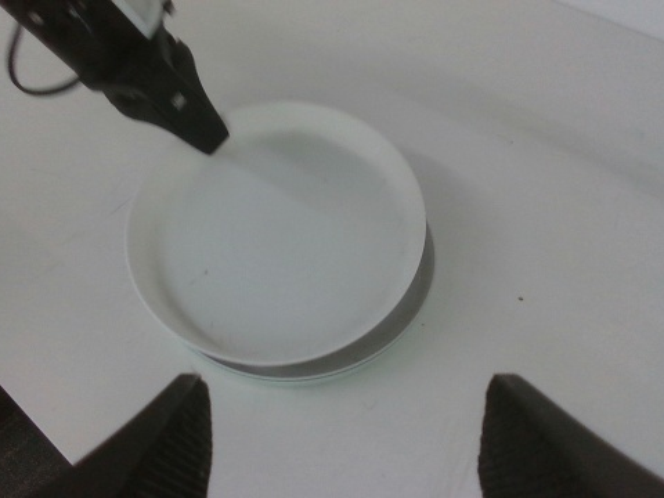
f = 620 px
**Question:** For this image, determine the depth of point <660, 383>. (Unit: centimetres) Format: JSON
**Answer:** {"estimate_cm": 37.6}

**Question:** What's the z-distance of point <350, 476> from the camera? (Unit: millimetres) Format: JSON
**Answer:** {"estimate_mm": 348}

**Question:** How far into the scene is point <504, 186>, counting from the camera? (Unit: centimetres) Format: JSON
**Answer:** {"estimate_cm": 47.6}

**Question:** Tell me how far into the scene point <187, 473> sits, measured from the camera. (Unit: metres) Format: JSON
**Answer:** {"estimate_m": 0.098}

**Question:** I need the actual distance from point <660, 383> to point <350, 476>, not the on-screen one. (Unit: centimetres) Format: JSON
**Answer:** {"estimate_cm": 19.1}

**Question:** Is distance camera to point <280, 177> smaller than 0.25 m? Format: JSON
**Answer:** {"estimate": false}

